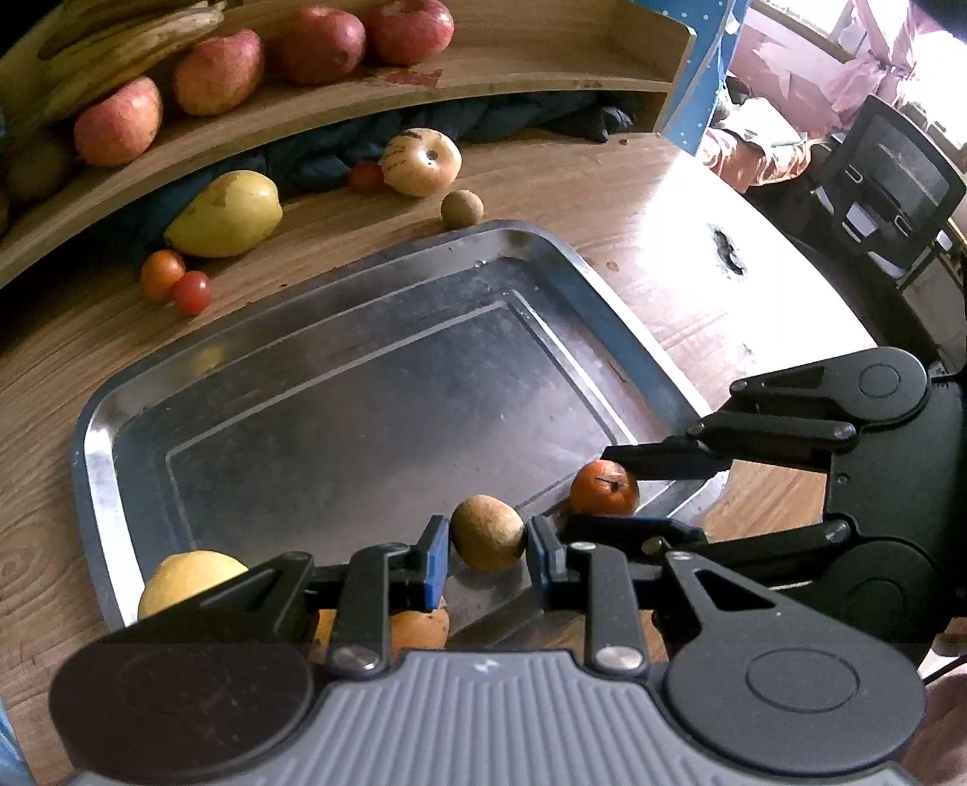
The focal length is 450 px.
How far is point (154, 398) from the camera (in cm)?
18.3
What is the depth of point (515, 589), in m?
0.176
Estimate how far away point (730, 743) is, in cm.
3.8
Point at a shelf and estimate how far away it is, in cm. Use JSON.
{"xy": [514, 61], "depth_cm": 28.7}
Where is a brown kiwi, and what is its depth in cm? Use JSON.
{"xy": [488, 531], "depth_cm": 14.8}
